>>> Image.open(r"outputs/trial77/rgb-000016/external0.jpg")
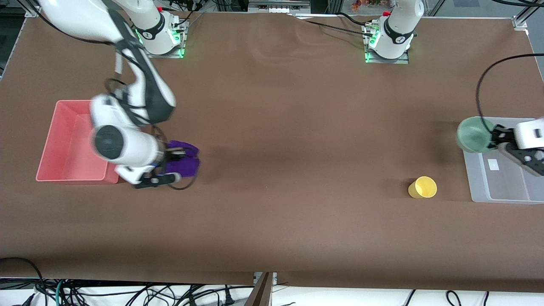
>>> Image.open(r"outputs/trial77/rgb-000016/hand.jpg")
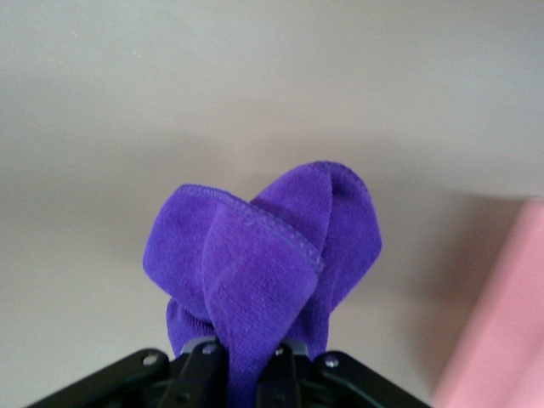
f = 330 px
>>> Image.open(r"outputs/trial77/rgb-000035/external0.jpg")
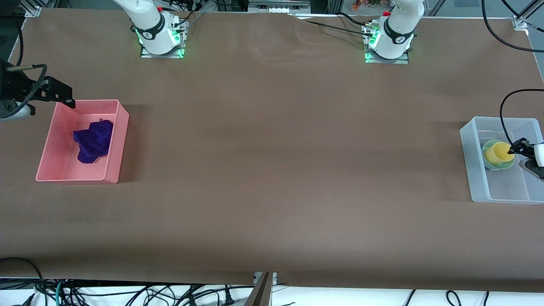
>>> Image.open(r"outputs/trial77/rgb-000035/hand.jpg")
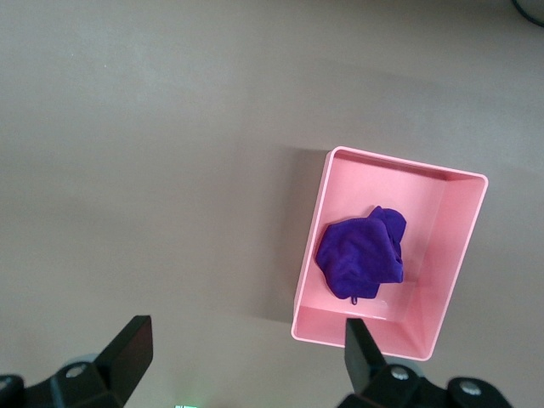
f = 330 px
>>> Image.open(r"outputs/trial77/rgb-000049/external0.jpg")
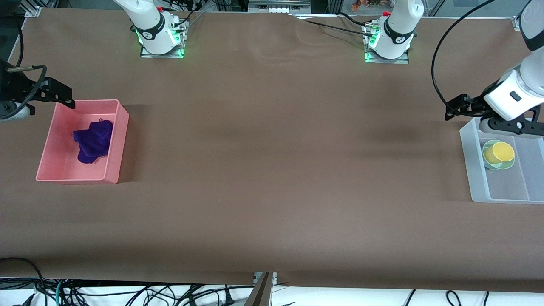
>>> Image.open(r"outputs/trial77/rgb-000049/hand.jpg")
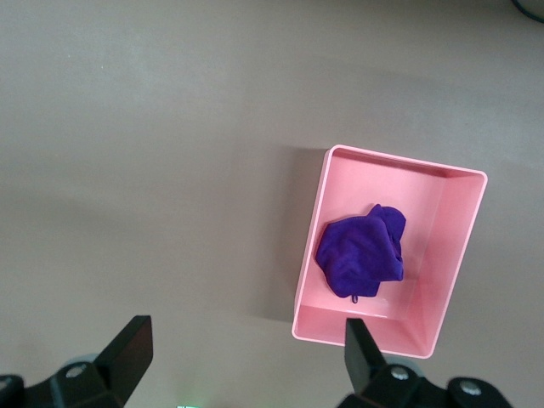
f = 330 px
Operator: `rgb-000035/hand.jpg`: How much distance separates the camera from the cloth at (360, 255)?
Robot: 57.6cm.
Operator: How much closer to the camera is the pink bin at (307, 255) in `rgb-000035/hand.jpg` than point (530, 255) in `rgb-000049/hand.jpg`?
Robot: 9.0cm.
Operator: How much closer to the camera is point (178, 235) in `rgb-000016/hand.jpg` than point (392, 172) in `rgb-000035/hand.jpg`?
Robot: 43.3cm.
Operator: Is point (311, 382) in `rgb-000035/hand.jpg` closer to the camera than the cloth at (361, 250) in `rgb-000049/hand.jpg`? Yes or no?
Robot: No.
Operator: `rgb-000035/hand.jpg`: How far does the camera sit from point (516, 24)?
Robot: 53.5cm.
